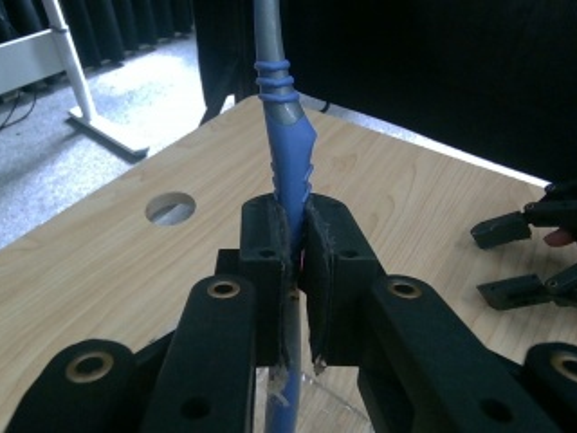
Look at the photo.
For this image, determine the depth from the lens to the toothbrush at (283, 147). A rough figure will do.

10 centimetres.

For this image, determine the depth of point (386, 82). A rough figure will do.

106 centimetres.

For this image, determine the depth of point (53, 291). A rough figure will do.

30 centimetres.

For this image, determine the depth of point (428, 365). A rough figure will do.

6 centimetres.

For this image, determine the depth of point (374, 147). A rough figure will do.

47 centimetres.

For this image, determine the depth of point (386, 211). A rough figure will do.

39 centimetres.

